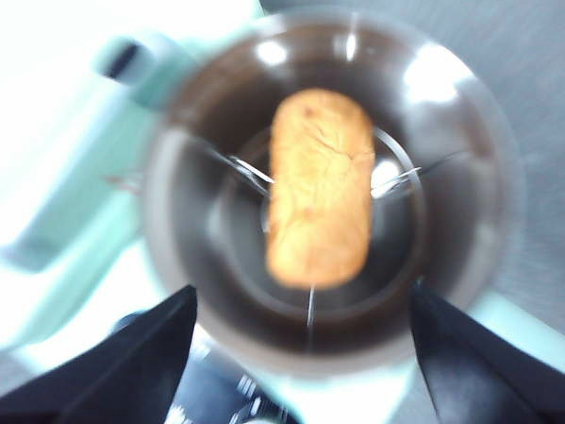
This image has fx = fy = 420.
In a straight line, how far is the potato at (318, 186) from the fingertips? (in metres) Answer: ~0.060 m
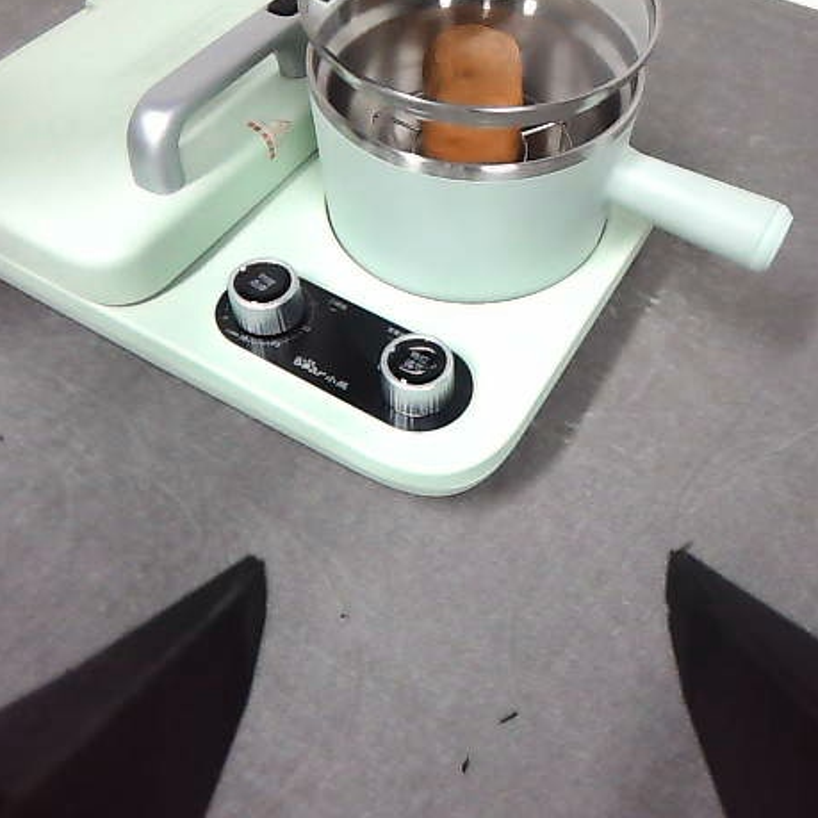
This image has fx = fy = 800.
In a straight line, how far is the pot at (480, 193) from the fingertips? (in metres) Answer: ~0.247 m
